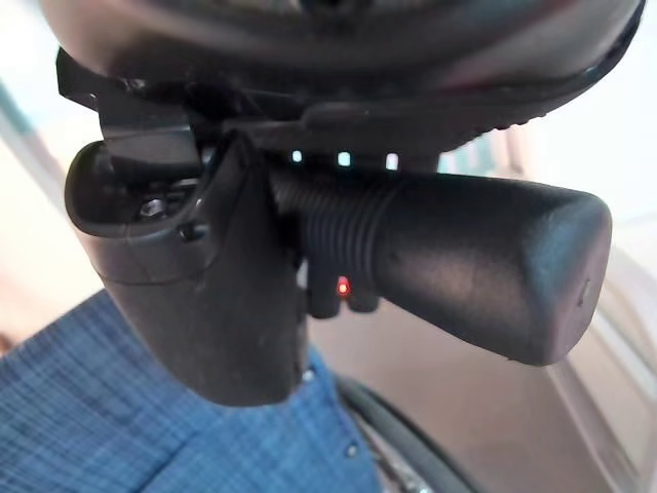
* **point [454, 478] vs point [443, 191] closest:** Point [443, 191].
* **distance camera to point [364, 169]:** 7 centimetres.
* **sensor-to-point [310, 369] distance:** 21 centimetres.
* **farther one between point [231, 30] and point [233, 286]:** Point [233, 286].
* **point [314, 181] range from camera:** 8 centimetres.
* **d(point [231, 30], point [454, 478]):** 34 centimetres.
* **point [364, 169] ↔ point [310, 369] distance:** 17 centimetres.
